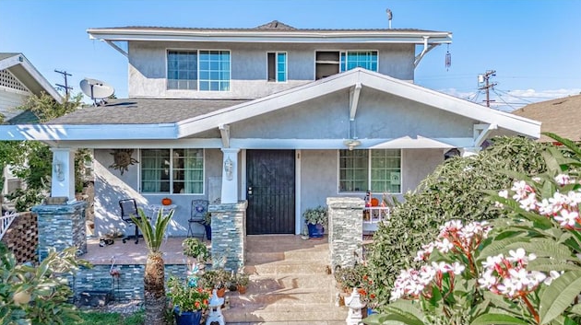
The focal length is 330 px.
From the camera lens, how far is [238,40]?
1076 centimetres

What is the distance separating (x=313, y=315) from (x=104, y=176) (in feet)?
25.0

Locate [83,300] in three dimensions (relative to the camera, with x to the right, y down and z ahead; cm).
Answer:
(-459, 307, 728)

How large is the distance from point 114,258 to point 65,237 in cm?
122

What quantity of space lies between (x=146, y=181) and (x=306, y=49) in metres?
6.87

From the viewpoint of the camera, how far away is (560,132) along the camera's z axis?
629 inches

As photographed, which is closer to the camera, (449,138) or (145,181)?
(449,138)

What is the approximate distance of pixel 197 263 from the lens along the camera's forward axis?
23.8 feet

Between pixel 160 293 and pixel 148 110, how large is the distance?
5.35 meters

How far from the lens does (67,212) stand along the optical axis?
773 cm

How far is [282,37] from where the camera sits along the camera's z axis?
10.8 m

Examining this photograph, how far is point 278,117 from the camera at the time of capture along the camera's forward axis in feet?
27.3

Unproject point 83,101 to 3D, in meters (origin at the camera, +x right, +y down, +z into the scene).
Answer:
(-10.76, -3.16, 17.07)

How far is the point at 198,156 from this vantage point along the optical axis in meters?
10.3

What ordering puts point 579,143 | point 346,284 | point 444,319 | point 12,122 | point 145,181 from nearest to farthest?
1. point 444,319
2. point 579,143
3. point 346,284
4. point 145,181
5. point 12,122

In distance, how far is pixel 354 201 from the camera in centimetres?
777

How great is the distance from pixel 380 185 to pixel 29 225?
10.2 metres

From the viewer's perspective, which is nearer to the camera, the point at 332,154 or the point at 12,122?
the point at 332,154

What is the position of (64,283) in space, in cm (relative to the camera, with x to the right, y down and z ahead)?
(-313, 167, 454)

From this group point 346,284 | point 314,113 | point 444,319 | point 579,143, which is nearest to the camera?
point 444,319

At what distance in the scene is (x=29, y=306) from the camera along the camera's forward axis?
4197 mm

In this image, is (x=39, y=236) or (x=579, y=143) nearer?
(x=579, y=143)

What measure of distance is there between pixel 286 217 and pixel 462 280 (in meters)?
8.13
